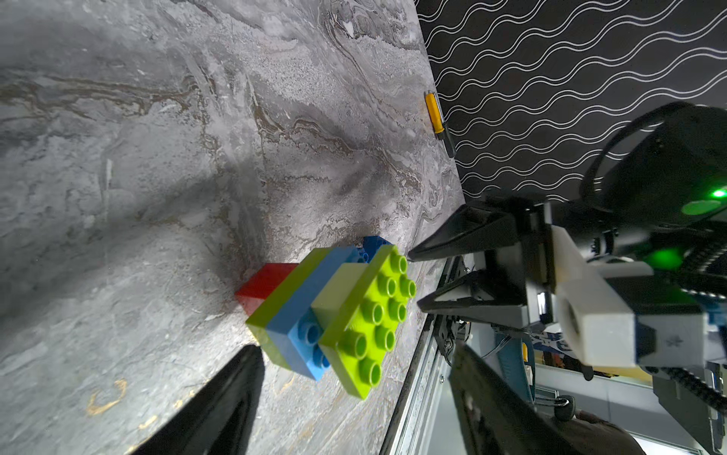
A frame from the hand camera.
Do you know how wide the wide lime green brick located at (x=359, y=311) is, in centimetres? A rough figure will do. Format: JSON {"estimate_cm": 4}
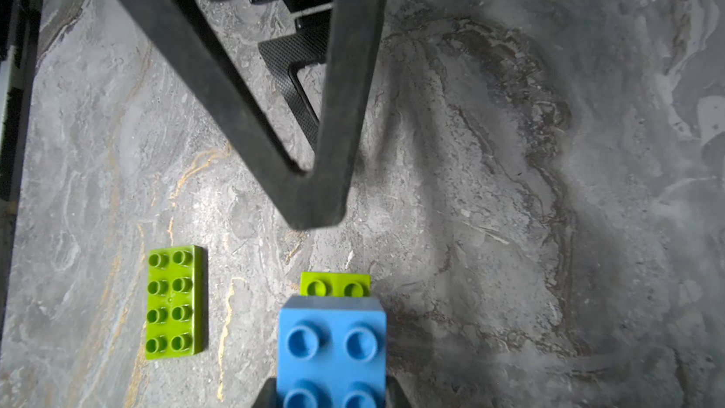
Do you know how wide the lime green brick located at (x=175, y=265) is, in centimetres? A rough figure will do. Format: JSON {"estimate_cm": 3}
